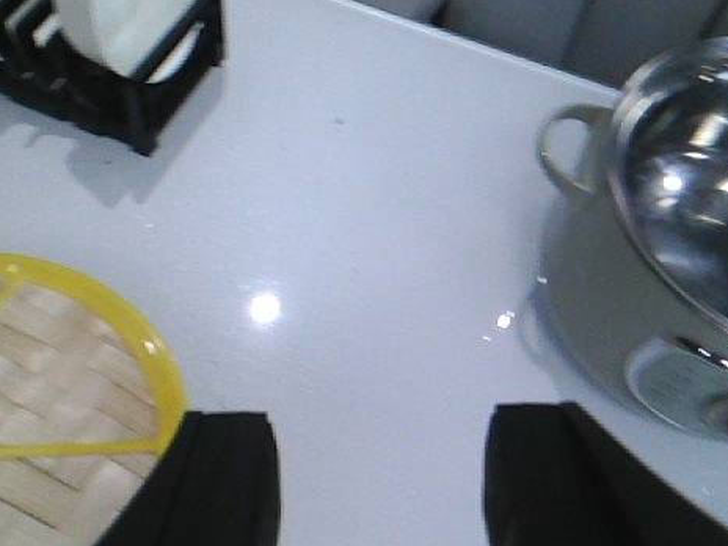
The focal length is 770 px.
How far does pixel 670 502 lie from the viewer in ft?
0.281

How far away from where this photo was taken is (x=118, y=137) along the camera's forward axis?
0.574m

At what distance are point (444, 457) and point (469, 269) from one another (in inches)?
5.59

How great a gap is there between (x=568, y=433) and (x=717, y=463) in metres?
0.464

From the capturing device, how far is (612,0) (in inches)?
28.15

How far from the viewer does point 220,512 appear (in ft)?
0.294

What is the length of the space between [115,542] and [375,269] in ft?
1.555

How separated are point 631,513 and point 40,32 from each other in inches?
24.01

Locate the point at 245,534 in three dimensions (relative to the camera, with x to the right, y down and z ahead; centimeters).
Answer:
(-1.3, 2.9, 8.6)

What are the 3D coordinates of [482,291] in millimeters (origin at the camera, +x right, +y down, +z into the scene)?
(85, 13, 556)

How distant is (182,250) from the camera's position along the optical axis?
547mm

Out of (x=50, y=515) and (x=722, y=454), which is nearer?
(x=50, y=515)

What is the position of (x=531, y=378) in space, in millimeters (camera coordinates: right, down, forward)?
(114, 72, 526)

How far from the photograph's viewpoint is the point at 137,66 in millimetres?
523

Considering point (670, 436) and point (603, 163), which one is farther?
point (670, 436)

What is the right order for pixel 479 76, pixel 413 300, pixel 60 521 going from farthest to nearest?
pixel 479 76
pixel 413 300
pixel 60 521

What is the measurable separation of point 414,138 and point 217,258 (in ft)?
0.621

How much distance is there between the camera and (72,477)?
40.8 cm

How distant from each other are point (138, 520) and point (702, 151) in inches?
16.71

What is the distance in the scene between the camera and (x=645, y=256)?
414mm

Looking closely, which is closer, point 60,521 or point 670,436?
point 60,521

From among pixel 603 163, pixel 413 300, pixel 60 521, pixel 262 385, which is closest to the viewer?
pixel 60 521

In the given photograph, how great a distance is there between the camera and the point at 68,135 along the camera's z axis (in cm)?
58.5
